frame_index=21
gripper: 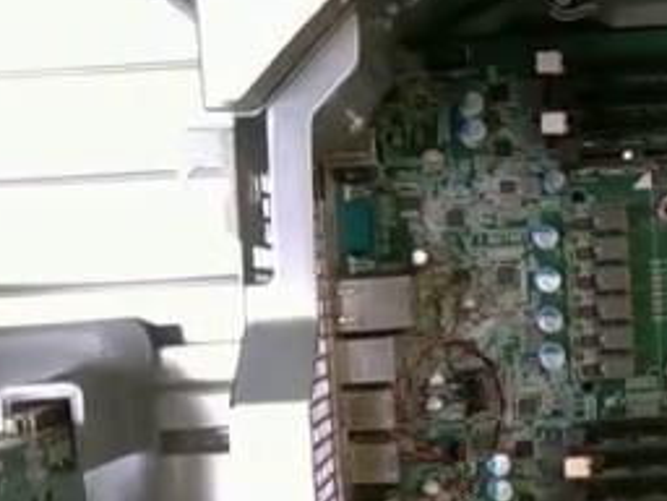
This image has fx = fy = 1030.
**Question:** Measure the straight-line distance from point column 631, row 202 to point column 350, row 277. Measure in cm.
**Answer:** 10.1

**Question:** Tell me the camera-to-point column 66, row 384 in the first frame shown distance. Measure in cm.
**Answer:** 35.2

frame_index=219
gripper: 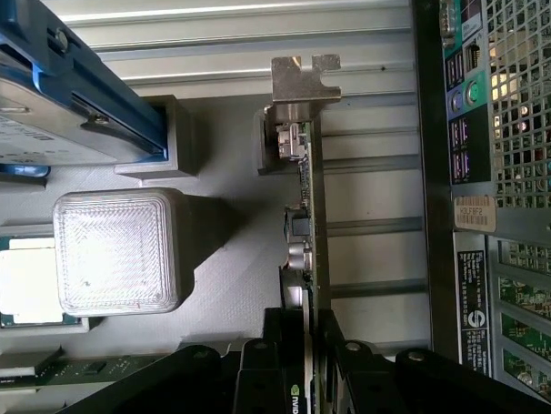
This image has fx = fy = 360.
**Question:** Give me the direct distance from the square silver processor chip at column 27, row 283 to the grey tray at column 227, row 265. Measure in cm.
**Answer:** 11.4

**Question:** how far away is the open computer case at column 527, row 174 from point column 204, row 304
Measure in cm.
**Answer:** 17.9

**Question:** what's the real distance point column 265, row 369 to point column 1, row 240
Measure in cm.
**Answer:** 19.4

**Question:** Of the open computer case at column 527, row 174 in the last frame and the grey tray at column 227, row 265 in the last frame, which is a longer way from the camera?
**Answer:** grey tray

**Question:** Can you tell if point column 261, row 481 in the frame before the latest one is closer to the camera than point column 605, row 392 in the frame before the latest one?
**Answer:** yes

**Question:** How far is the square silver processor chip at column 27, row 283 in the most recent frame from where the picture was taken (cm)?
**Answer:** 20.0

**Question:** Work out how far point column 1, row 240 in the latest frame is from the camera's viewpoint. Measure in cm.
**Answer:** 20.4

